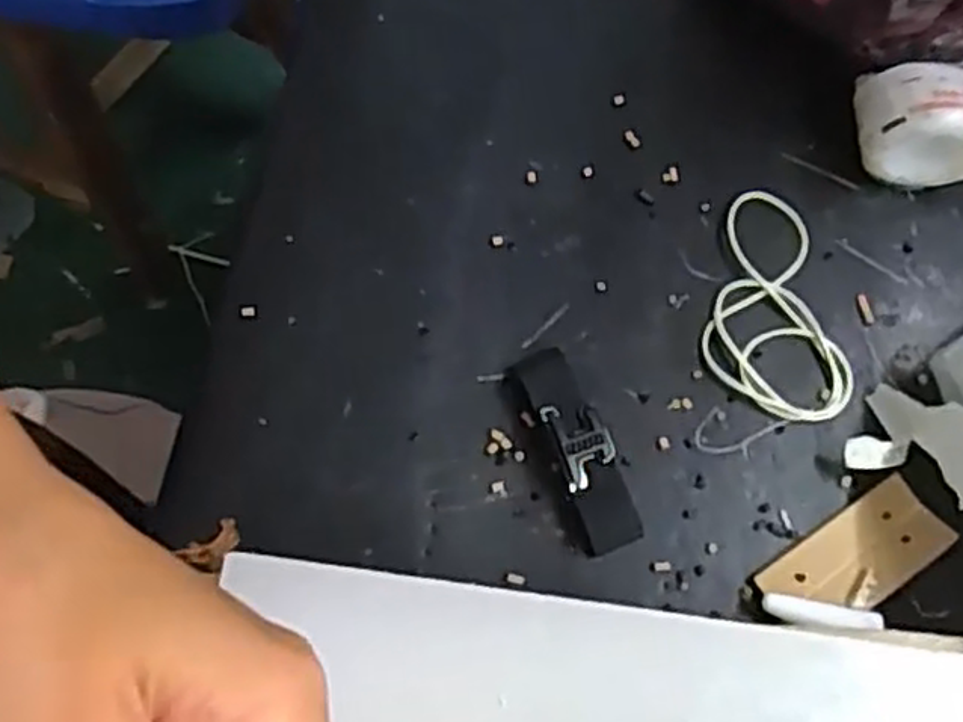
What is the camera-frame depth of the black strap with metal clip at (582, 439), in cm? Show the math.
Edge pixels: (532, 352), (619, 548)
Physical size across the line of sight ≈ 6.8 cm
Size in the image = sqrt((619 - 532)^2 + (548 - 352)^2) = 214 px
Focal length ≈ 1010 px
Depth = focal length * physical size / size in the image = 1010 * 6.8 / 214 = 32.1 cm
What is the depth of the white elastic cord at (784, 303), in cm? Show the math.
Edge pixels: (740, 192), (815, 424)
Physical size across the line of sight ≈ 8.5 cm
Size in the image = sqrt((815 - 740)^2 + (424 - 192)^2) = 244 px
Depth = focal length * physical size / size in the image = 1010 * 8.5 / 244 = 35.2 cm
